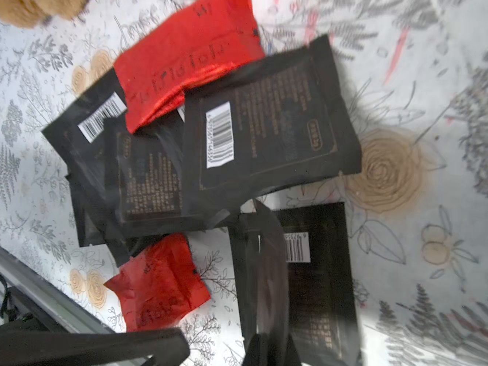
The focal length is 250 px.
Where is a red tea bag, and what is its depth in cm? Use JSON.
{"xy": [157, 286], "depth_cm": 17.7}
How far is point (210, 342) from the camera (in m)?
0.188
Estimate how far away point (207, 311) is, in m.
0.188
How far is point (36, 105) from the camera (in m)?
0.299
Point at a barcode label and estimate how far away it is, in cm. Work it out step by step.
Pixel: (111, 107)
Endpoints: (83, 134), (121, 100)
Apparent span = √((121 - 83)² + (134 - 100)²) = 51 px
Real span ≈ 3.5 cm
Distance = focal length × real span / apparent span = 250 × 3.5 / 51 = 17.2 cm
